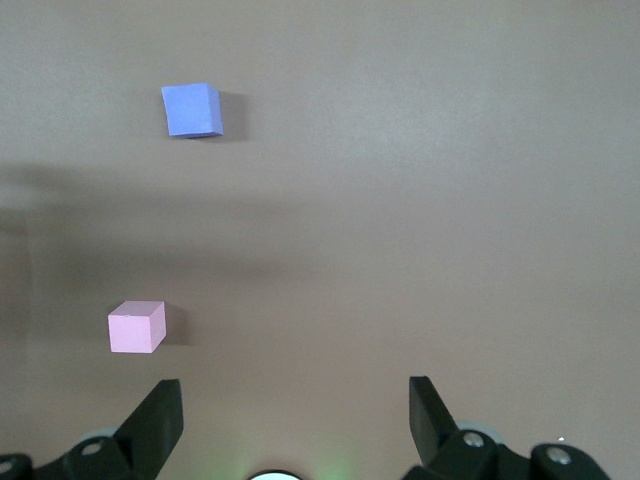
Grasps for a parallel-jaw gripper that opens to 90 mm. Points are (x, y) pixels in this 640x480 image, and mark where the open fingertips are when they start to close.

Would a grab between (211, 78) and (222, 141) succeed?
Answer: Yes

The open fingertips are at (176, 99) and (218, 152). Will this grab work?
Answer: No

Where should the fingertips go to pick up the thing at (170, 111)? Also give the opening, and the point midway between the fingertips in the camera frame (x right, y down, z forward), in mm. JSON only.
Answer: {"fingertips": [[174, 84], [219, 137]], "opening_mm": 90, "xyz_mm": [-170, -178, 525]}

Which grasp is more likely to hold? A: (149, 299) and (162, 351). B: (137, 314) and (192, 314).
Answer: A

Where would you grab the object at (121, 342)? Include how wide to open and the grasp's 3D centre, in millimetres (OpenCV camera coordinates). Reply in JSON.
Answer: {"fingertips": [[110, 309], [167, 320]], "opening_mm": 88, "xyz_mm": [-280, 112, 587]}

